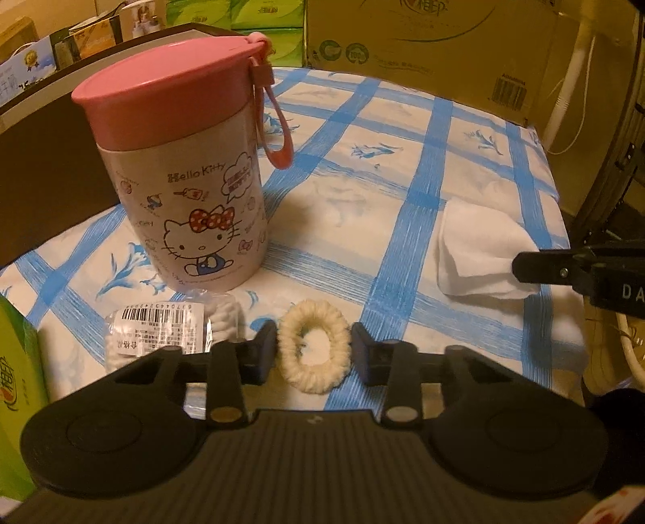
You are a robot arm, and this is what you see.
Question: Please tell me the depth of the spot at pixel <161, 418> as seen from the camera. A rough figure will do.
Answer: It's 5 cm away.

Question: Can you tell how far the blue-checked cloth-covered table at <403, 169> is from the camera? A rough figure will do.
Answer: Close to 27 cm.

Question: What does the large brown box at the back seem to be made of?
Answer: Cardboard

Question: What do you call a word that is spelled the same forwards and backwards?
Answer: It is called a palindrome.

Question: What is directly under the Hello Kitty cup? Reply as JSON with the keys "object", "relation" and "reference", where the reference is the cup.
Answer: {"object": "tablecloth", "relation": "under", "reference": "Hello Kitty cup"}

Question: Depth estimate for the pink-lidded cartoon canister at <177, 161>, please. A rough figure will do.
Answer: It's about 11 cm away.

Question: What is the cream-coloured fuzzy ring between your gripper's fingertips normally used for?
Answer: It looks like a hair tie, which is normally used to hold hair back.

